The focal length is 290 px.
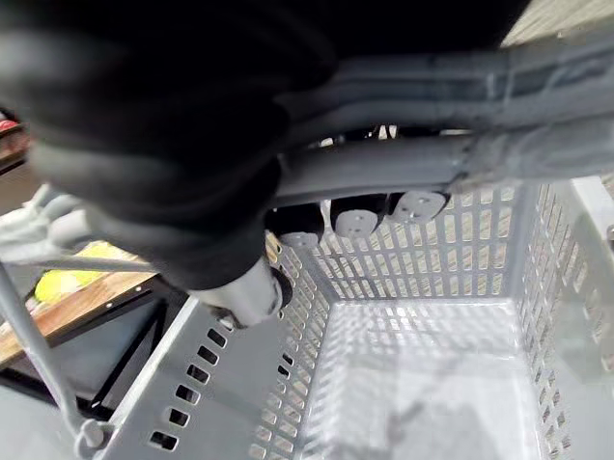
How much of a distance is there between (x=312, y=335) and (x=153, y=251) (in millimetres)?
312

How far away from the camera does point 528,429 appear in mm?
244

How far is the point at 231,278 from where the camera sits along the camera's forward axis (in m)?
0.072

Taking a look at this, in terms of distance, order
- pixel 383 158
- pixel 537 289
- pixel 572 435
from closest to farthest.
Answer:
pixel 383 158 → pixel 572 435 → pixel 537 289

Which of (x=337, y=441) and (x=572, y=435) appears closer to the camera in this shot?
(x=572, y=435)

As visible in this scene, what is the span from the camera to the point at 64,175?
0.161 ft

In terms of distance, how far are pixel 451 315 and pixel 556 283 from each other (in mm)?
162

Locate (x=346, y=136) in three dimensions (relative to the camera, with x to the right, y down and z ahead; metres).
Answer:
(0.009, -0.022, 0.069)

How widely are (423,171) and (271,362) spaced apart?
25.2 cm

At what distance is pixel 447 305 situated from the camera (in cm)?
34.0

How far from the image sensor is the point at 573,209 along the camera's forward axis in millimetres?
148

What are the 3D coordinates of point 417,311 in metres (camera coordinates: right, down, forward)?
(0.132, 0.098, 0.348)

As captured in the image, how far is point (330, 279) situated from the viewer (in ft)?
1.188

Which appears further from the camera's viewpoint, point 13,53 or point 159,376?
point 159,376

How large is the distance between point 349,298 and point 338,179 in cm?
33.9

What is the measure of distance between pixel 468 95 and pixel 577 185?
0.433ft

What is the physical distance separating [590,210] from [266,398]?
261mm

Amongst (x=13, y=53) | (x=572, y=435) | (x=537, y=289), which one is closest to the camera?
(x=13, y=53)

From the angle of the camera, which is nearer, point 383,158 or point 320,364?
point 383,158

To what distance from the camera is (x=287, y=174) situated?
0.220 ft

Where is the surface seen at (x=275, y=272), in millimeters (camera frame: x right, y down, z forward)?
(-12, 16, 108)

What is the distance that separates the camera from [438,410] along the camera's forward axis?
280mm

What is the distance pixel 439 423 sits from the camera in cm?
27.3
